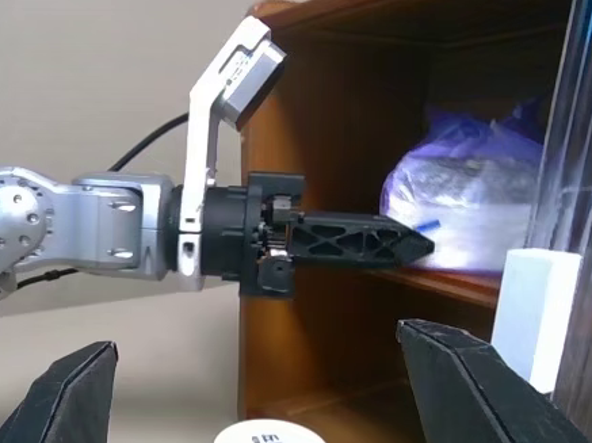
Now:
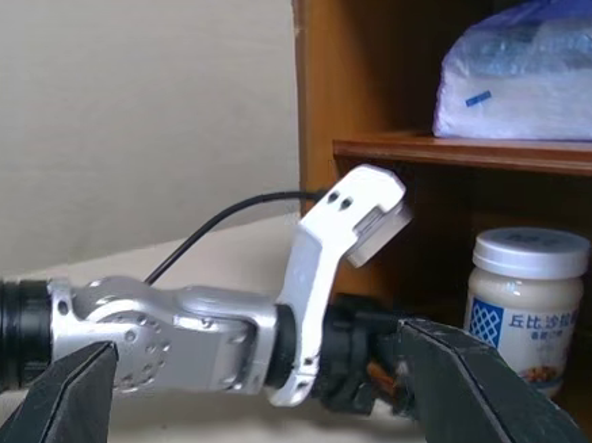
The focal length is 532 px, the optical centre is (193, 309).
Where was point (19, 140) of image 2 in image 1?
hidden
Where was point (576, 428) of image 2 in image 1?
on the gripper
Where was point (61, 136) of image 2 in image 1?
hidden
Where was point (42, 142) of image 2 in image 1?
hidden
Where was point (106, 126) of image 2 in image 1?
hidden
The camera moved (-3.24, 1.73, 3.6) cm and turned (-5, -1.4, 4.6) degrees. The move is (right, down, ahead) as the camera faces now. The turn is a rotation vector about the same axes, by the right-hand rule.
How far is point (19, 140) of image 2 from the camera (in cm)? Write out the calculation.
In image 1: hidden, so can't triangulate
Estimated depth ≈ 91.7 cm
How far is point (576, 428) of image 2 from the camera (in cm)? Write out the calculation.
In image 1: it moves with the camera, so can't triangulate
Estimated depth ≈ 6.9 cm
